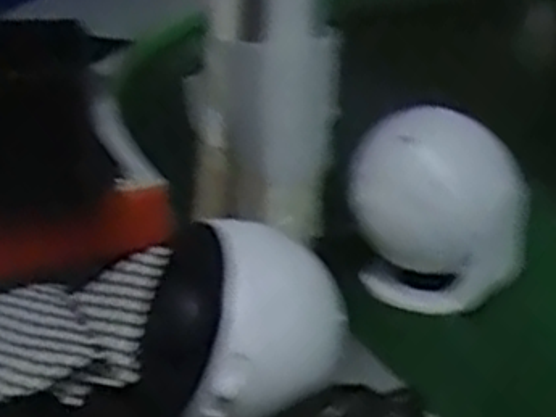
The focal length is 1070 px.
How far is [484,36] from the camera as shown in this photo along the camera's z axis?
167.7 centimetres

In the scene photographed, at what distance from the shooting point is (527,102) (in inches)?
67.01

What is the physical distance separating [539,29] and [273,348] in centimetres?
131.5

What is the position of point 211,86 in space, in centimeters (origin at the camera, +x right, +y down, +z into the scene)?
(-4.0, -7.5, 65.8)

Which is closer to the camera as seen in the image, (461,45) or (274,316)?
(274,316)

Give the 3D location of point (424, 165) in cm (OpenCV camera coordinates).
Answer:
(9.3, -2.8, 67.5)

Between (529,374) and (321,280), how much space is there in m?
0.50

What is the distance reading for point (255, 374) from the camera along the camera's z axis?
0.46 meters

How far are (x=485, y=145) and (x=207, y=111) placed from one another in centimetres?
17.6

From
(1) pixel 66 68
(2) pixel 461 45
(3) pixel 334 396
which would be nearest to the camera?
(3) pixel 334 396

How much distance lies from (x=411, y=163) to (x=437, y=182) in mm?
21

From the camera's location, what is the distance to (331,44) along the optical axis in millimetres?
627

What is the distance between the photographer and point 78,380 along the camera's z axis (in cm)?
58.5

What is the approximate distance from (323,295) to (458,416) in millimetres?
483

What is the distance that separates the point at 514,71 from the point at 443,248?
1.08 metres

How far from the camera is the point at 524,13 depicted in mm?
1694

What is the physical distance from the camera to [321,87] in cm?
63.5

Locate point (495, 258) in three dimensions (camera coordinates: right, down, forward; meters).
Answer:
(0.140, 0.032, 0.684)

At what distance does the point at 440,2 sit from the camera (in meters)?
1.58

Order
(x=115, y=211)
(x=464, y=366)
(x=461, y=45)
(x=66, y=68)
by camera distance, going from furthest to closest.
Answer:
(x=461, y=45)
(x=66, y=68)
(x=464, y=366)
(x=115, y=211)

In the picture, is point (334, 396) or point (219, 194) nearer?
point (334, 396)

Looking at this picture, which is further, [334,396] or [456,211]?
[456,211]

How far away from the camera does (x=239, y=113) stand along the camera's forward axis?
25.45 inches
